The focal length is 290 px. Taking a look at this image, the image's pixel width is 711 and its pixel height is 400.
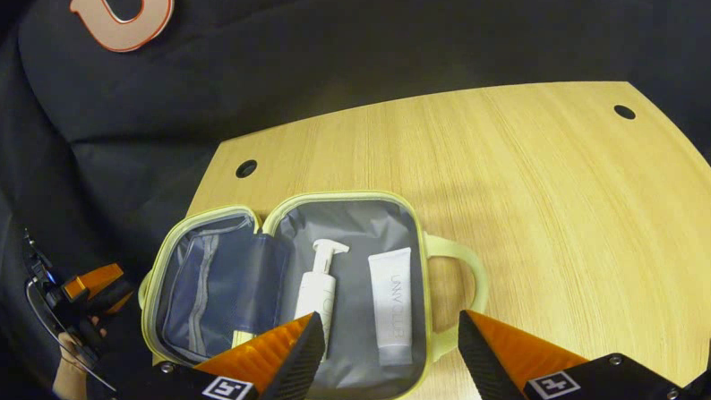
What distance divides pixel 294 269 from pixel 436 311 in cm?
20.6

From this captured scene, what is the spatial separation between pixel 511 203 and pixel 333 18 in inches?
17.28

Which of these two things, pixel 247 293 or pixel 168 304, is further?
pixel 168 304

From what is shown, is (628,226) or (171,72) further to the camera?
(171,72)

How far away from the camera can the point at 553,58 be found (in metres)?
0.424

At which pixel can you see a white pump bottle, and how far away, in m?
(314, 295), 0.324 m

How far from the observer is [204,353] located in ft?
0.983

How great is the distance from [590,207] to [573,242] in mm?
80

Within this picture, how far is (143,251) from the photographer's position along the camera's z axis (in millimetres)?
727

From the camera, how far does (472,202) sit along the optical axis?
0.408m

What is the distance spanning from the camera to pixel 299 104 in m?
0.574

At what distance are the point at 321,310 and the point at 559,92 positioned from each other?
0.692 m

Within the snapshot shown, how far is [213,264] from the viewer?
403 millimetres

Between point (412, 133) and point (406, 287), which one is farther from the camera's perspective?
point (412, 133)

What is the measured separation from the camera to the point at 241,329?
0.281 metres

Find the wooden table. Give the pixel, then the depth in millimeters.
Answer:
[569,223], 333 millimeters

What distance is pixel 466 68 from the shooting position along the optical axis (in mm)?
489

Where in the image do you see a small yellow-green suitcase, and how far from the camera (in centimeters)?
(345, 201), 39.2 centimeters

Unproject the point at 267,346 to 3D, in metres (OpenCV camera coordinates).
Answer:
(-0.041, 0.074, 0.109)

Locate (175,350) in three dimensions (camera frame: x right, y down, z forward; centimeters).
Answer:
(-27.3, 25.0, 30.5)

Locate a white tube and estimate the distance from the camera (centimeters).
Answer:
(391, 304), 29.4 centimeters
